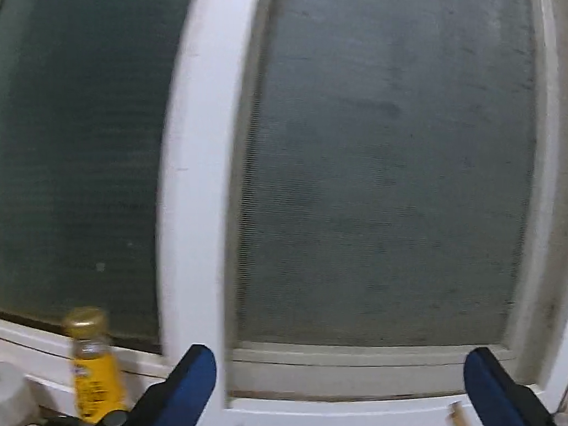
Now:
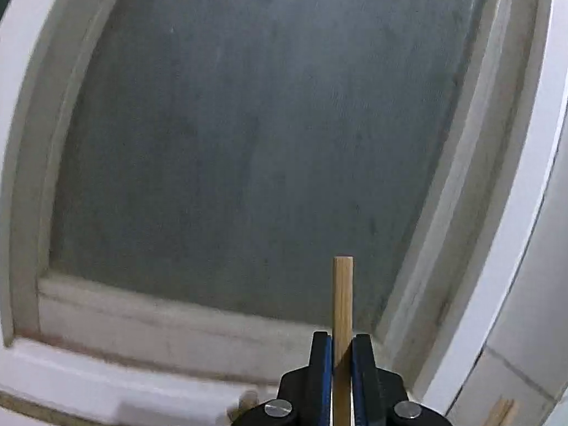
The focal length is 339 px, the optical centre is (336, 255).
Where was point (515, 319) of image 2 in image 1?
out of view
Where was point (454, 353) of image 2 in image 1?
[565, 346]
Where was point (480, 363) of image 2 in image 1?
out of view
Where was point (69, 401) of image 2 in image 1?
out of view
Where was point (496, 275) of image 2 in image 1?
out of view
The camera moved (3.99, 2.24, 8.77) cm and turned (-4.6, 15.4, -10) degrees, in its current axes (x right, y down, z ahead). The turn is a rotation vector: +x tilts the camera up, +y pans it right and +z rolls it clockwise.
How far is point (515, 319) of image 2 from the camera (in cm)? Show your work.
Match in image 1: out of view, so can't triangulate
Depth ≈ 26.3 cm
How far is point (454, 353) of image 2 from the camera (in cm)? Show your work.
Match in image 1: (565, 346)
Lens distortion: too large to triangulate
Depth ≈ 26.2 cm
